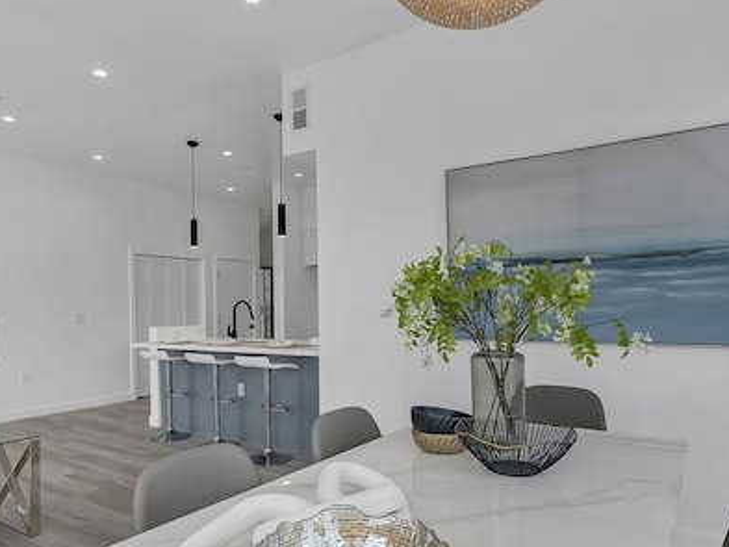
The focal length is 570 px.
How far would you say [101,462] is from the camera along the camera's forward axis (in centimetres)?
435

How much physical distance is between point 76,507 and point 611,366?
3226 millimetres

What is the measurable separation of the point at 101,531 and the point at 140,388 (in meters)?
4.67

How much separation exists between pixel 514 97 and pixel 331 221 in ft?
4.73

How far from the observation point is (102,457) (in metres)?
4.52

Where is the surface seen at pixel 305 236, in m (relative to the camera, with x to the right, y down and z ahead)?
(-0.77, -0.46, 7.23)

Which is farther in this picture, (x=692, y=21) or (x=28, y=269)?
(x=28, y=269)

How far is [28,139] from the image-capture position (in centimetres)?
566

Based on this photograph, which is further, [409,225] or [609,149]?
[409,225]

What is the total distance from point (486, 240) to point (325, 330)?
1.32 m

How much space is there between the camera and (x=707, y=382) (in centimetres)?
275

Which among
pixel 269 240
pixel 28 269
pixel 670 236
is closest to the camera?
pixel 670 236

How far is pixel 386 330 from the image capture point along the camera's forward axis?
3732 millimetres

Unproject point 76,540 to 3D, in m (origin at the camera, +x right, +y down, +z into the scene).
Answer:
(-1.52, 1.41, 2.84)

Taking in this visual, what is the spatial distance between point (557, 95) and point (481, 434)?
2282 mm

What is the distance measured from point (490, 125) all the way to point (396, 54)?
2.80ft

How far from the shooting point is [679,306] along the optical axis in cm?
279

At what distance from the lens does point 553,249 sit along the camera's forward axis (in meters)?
3.14

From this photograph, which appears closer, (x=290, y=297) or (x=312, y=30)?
(x=312, y=30)

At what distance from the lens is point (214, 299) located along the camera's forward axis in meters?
8.44

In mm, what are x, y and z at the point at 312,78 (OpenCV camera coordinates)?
(-388, -1408, 4206)

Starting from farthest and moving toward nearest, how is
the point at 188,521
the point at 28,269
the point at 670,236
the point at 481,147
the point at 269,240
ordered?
the point at 269,240, the point at 28,269, the point at 481,147, the point at 670,236, the point at 188,521

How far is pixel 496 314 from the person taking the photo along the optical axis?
1.56m
